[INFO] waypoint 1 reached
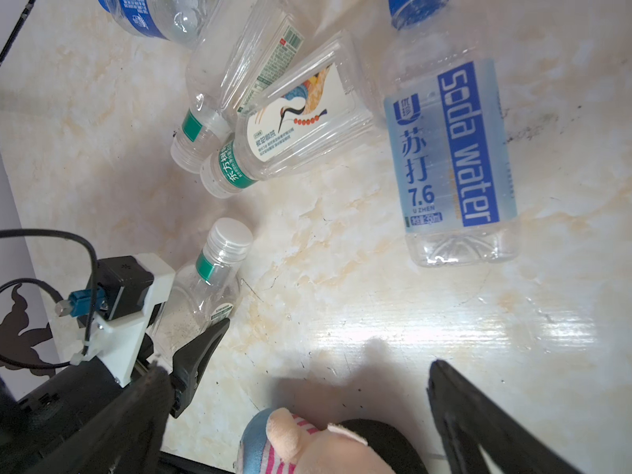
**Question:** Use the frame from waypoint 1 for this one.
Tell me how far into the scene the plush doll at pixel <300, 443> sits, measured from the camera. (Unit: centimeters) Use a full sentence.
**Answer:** Relative to the camera, the plush doll at pixel <300, 443> sits at a depth of 23.5cm.

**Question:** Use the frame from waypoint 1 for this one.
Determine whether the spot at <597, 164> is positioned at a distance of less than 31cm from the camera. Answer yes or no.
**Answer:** Yes.

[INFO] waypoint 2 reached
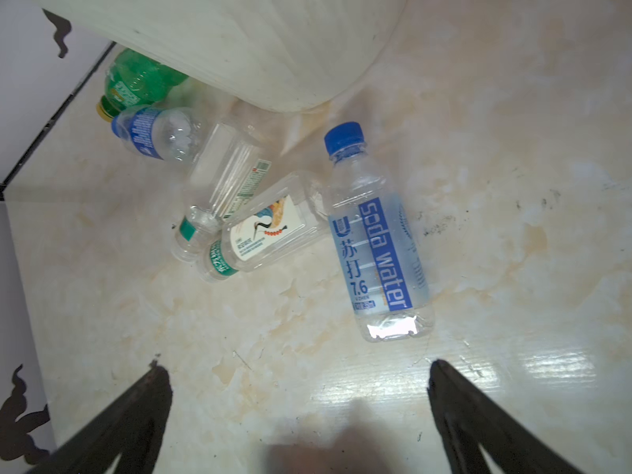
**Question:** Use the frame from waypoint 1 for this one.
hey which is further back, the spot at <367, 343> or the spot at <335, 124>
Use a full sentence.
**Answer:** Comparing the spot at <335, 124> and the spot at <367, 343>, the more distant object is the spot at <367, 343>.

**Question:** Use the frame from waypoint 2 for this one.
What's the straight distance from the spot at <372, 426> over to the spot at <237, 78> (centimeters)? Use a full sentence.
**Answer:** The real-world distance between the spot at <372, 426> and the spot at <237, 78> is approximately 31.1cm.

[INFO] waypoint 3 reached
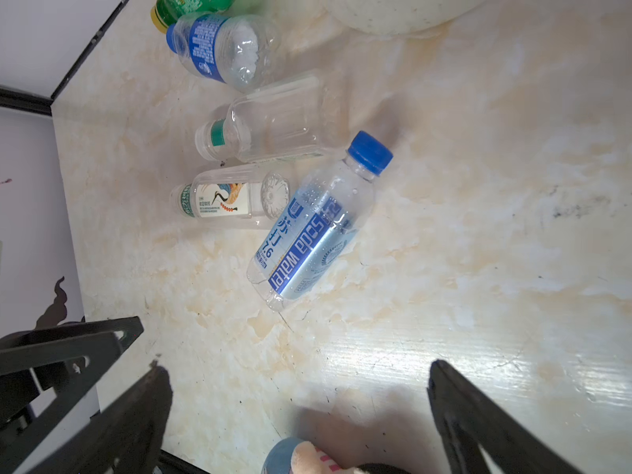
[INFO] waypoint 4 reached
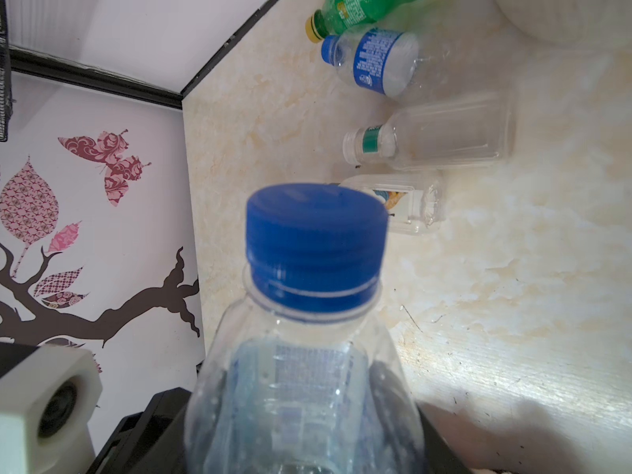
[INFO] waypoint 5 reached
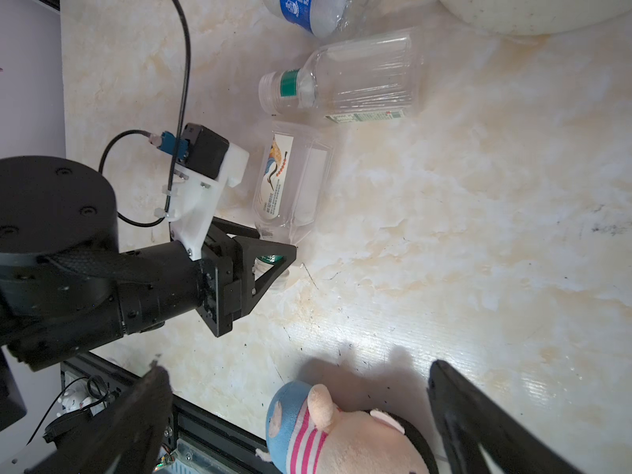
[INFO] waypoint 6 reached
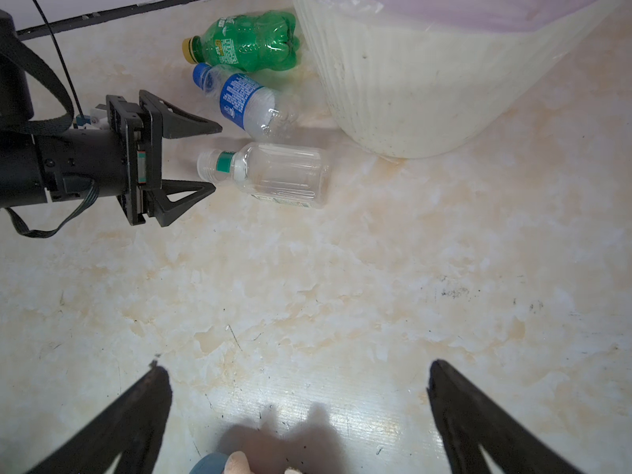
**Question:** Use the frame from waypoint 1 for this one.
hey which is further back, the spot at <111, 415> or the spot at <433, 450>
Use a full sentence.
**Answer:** Of the spot at <111, 415> and the spot at <433, 450>, the one with the larger depth is the spot at <433, 450>.

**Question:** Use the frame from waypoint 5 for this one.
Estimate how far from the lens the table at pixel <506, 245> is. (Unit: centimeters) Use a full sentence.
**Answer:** The range from the camera to the table at pixel <506, 245> is 24.5cm.

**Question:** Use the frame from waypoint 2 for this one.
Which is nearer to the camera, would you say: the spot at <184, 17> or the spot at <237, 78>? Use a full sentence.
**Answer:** Measured from the camera, the closer of the spot at <184, 17> and the spot at <237, 78> is the spot at <184, 17>.

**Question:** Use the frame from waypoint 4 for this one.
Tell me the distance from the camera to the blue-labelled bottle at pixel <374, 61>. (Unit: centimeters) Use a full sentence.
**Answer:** The blue-labelled bottle at pixel <374, 61> appears at a camera distance of 27.1cm.

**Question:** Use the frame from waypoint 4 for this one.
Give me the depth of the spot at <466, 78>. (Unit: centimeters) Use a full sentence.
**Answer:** Looking through the camera, the spot at <466, 78> is about 27.2cm away.

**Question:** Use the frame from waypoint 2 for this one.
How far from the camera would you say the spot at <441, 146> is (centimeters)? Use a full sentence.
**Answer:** The distance from the camera to the spot at <441, 146> comes out to 22.5cm.

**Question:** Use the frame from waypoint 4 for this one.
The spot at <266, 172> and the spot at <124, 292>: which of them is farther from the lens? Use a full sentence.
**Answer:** Of the spot at <266, 172> and the spot at <124, 292>, the one with the larger depth is the spot at <124, 292>.

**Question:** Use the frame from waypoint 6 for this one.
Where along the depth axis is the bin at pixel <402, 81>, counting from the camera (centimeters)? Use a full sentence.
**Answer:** From the lens, the bin at pixel <402, 81> is about 17.5cm away.

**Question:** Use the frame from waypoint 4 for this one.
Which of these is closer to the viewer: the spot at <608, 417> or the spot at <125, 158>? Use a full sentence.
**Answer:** Of the spot at <608, 417> and the spot at <125, 158>, the shallower in depth is the spot at <608, 417>.

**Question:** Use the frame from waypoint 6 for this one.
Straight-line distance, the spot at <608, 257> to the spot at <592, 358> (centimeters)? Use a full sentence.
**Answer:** The real-world distance between the spot at <608, 257> and the spot at <592, 358> is approximately 9.2cm.

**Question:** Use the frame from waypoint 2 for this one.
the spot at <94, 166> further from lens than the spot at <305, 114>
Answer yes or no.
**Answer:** Yes.

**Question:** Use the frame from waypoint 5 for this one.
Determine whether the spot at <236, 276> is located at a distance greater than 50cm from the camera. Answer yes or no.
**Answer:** No.

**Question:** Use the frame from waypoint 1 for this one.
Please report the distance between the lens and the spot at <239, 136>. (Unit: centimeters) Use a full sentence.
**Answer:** The z-distance from the camera to the spot at <239, 136> is 19.9cm.

